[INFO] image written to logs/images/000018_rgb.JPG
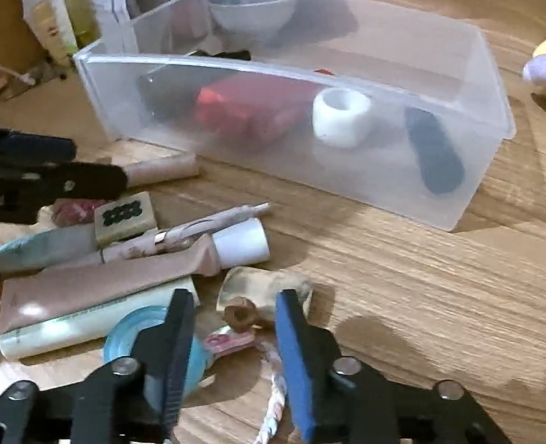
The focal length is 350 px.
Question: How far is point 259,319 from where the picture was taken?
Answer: about 142 millimetres

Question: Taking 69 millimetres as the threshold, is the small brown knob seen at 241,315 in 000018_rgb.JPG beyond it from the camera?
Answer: yes

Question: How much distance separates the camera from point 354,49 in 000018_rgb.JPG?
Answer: about 269 millimetres

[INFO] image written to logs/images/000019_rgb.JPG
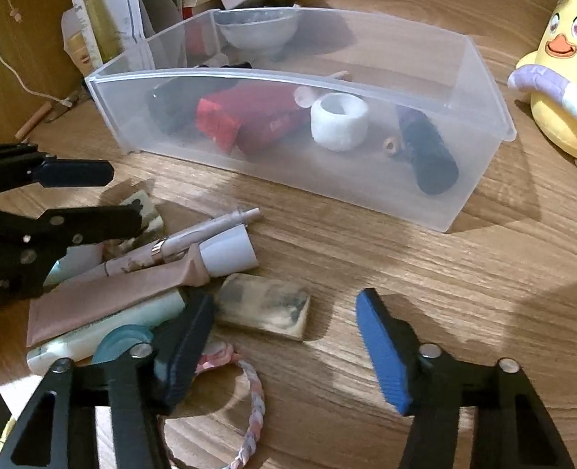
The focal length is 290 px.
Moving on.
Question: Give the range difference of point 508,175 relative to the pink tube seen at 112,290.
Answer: about 45 millimetres

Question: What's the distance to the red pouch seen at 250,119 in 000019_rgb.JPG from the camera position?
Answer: about 135 millimetres

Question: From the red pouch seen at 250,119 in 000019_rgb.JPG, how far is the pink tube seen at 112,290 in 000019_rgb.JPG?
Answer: about 111 millimetres

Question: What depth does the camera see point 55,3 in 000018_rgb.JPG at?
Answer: about 276 millimetres

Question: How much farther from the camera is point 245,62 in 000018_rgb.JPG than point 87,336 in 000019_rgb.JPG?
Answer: 48 millimetres

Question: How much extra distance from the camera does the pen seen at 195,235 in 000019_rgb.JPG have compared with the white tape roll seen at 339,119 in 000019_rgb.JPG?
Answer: about 31 millimetres

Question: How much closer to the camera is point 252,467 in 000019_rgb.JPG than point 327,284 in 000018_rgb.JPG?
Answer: 76 millimetres

